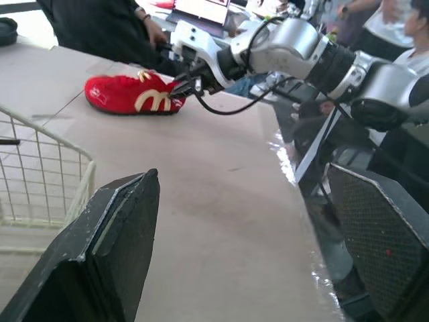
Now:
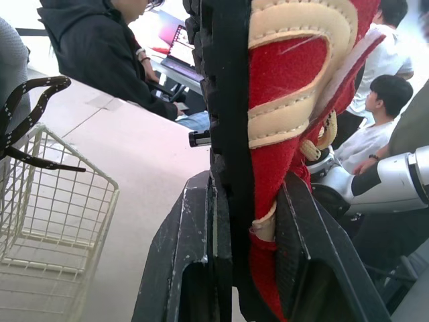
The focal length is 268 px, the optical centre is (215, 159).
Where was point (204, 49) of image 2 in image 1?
moved
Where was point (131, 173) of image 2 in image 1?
[135, 140]
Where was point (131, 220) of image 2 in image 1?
hidden
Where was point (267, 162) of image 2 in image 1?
moved
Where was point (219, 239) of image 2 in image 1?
on the gripper
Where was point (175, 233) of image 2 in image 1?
on the gripper
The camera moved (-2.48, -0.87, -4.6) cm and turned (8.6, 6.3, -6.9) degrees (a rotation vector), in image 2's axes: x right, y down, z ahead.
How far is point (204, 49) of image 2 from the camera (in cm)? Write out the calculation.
In image 1: it moved, so can't triangulate
Estimated depth: about 6.0 cm
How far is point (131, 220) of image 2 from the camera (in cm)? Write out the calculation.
In image 1: hidden, so can't triangulate
Estimated depth: about 33.2 cm
